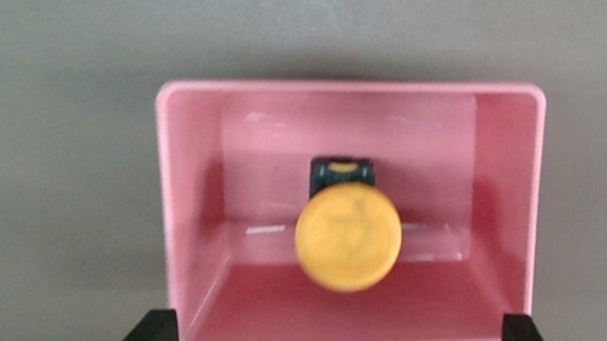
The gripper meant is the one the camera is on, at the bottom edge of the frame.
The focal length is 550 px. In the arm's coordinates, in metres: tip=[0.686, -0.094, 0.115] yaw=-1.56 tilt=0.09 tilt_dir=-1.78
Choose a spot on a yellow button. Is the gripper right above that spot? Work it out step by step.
Yellow button: at (347, 228)
Where the gripper would land: (342, 274)
Offset right in the picture ≈ 0.002 m
Offset up in the picture ≈ 0.018 m
Picture right, in the arm's axes = (cos(yaw), sin(yaw)) = (cos(-1.56), sin(-1.56)) = (0.011, -1.000)
Picture up, in the arm's axes = (-sin(yaw), cos(yaw)) = (1.000, 0.011)
Move = offset right × picture right + offset up × picture up = 0.002 × (0.011, -1.000) + 0.018 × (1.000, 0.011) = (0.018, -0.002) m
Target = tip + move = (0.686, -0.094) + (0.018, -0.002) = (0.704, -0.096) m
Distance to move = √(0.018² + (-0.002)²) = 0.018 m
Lined up (within 0.02 m)? 0.018 < 0.02, so yes
